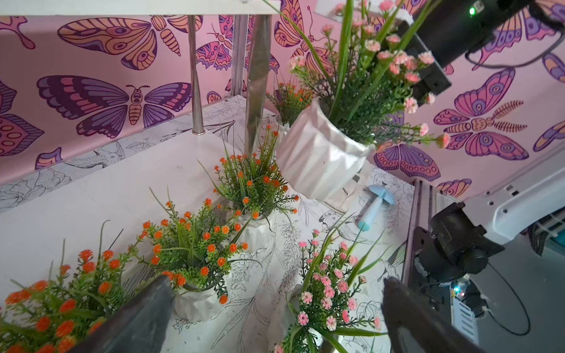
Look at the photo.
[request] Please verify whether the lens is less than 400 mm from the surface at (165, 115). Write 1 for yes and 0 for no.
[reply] 0
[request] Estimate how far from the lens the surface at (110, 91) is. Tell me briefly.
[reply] About 506 mm from the camera.
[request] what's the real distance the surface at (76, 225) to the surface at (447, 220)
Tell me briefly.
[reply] Best guess: 602 mm.
